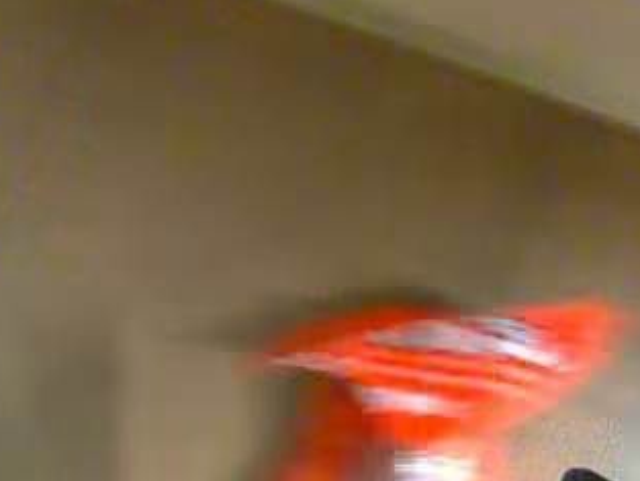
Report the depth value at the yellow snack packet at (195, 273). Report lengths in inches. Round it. I don't see the yellow snack packet anywhere in the frame.
The red packet at (414, 447) is how far from the camera in inches? Round it. 10 inches
